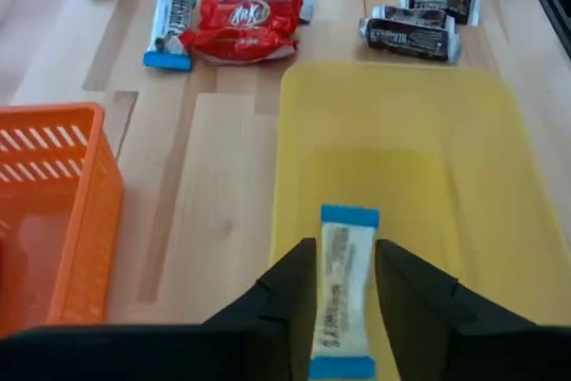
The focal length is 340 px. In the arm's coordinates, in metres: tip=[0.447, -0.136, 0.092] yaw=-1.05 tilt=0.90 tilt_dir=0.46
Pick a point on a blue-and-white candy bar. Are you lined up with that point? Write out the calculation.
Blue-and-white candy bar: at (343, 291)
Going straight down, the gripper lands at: (326, 305)
Gap right in the picture ~ 0.008 m
Gap up in the picture ~ 0.007 m
Picture right, in the arm's axes = (cos(yaw), sin(yaw)) = (cos(-1.05), sin(-1.05)) = (0.498, -0.867)
Picture up, in the arm's axes = (-sin(yaw), cos(yaw)) = (0.867, 0.498)
Move = gap right * picture right + gap up * picture up = 0.008 * (0.498, -0.867) + 0.007 * (0.867, 0.498) = (0.010, -0.003) m
Goal = tip + move = (0.447, -0.136) + (0.010, -0.003) = (0.457, -0.139) m
Distance to move = sqrt(0.010**2 + (-0.003)**2) = 0.010 m
Lined up (within 0.02 m)? 0.010 < 0.02, so yes
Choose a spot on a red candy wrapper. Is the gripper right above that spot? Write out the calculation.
Red candy wrapper: at (242, 25)
Going straight down, the gripper lands at: (326, 305)
Gap right in the picture ~ -0.065 m
Gap up in the picture ~ 0.218 m
Picture right, in the arm's axes = (cos(yaw), sin(yaw)) = (cos(-1.05), sin(-1.05)) = (0.498, -0.867)
Picture up, in the arm's axes = (-sin(yaw), cos(yaw)) = (0.867, 0.498)
Move = gap right * picture right + gap up * picture up = -0.065 * (0.498, -0.867) + 0.218 * (0.867, 0.498) = (0.157, 0.165) m
Goal = tip + move = (0.447, -0.136) + (0.157, 0.165) = (0.604, 0.029) m
Distance to move = sqrt(0.157**2 + 0.165**2) = 0.228 m
Lined up (within 0.02 m)? 0.228 >= 0.02, so no
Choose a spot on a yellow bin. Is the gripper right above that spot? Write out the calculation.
Yellow bin: at (419, 126)
Going straight down, the gripper lands at: (326, 305)
Gap right in the picture ~ 0.064 m
Gap up in the picture ~ 0.120 m
Picture right, in the arm's axes = (cos(yaw), sin(yaw)) = (cos(-1.05), sin(-1.05)) = (0.498, -0.867)
Picture up, in the arm's axes = (-sin(yaw), cos(yaw)) = (0.867, 0.498)
Move = gap right * picture right + gap up * picture up = 0.064 * (0.498, -0.867) + 0.120 * (0.867, 0.498) = (0.136, 0.004) m
Goal = tip + move = (0.447, -0.136) + (0.136, 0.004) = (0.583, -0.132) m
Distance to move = sqrt(0.136**2 + 0.004**2) = 0.136 m
Lined up (within 0.02 m)? 0.136 >= 0.02, so no
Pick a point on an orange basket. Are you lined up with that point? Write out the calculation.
Orange basket: at (48, 201)
Going straight down, the gripper lands at: (326, 305)
Gap right in the picture ~ -0.168 m
Gap up in the picture ~ 0.063 m
Picture right, in the arm's axes = (cos(yaw), sin(yaw)) = (cos(-1.05), sin(-1.05)) = (0.498, -0.867)
Picture up, in the arm's axes = (-sin(yaw), cos(yaw)) = (0.867, 0.498)
Move = gap right * picture right + gap up * picture up = -0.168 * (0.498, -0.867) + 0.063 * (0.867, 0.498) = (-0.029, 0.177) m
Goal = tip + move = (0.447, -0.136) + (-0.029, 0.177) = (0.418, 0.041) m
Distance to move = sqrt((-0.029)**2 + 0.177**2) = 0.179 m
Lined up (within 0.02 m)? 0.179 >= 0.02, so no
